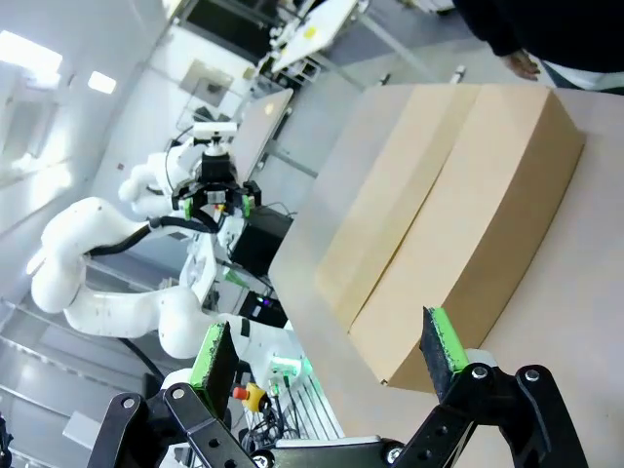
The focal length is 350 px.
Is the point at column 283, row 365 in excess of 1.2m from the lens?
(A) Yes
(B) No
(B)
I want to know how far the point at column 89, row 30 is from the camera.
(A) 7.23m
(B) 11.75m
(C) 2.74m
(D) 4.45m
(C)
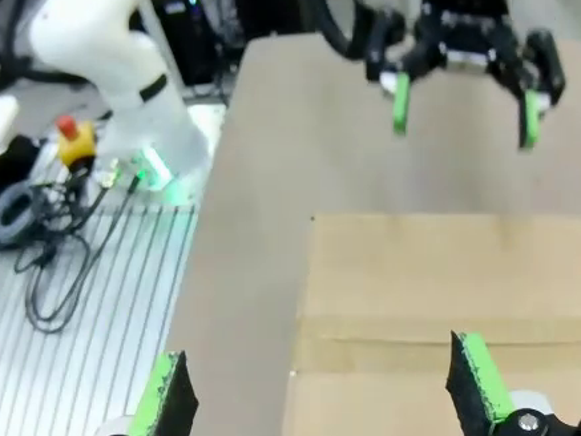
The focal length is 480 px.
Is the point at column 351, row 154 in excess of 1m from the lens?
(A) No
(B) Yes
(A)
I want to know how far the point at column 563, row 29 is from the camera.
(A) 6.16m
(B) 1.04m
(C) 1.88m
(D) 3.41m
(C)
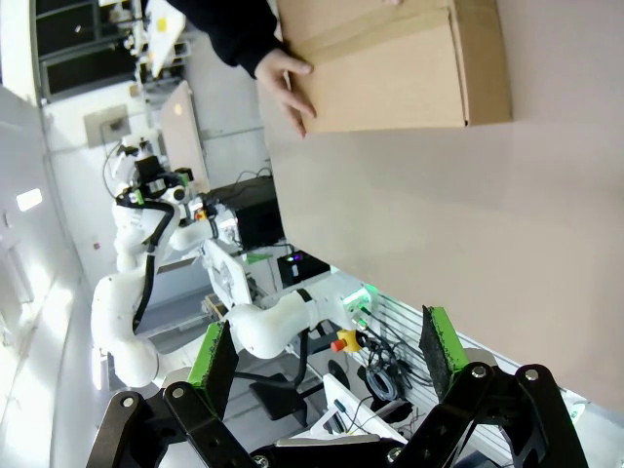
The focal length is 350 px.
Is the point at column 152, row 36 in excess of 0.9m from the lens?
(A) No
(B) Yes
(B)
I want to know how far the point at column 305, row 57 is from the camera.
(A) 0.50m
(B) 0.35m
(A)
